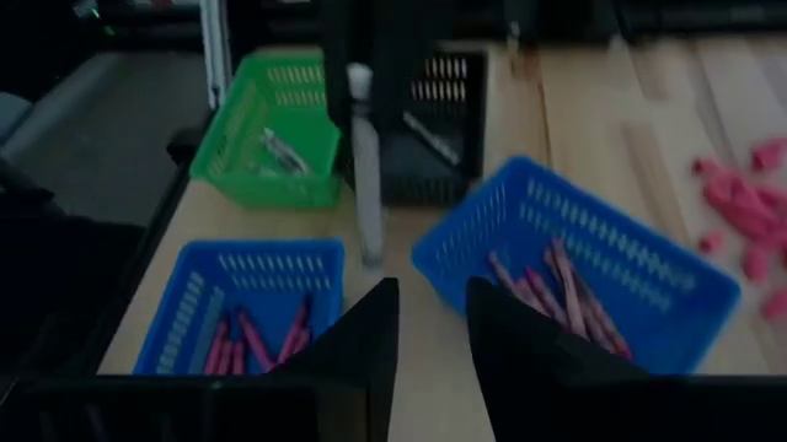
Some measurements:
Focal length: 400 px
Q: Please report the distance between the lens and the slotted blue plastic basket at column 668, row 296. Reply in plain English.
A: Maybe 25.2 cm.
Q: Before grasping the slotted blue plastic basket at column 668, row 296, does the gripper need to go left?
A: No.
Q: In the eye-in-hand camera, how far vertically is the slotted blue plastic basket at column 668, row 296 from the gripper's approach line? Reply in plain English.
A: Jog 7.7 cm down.
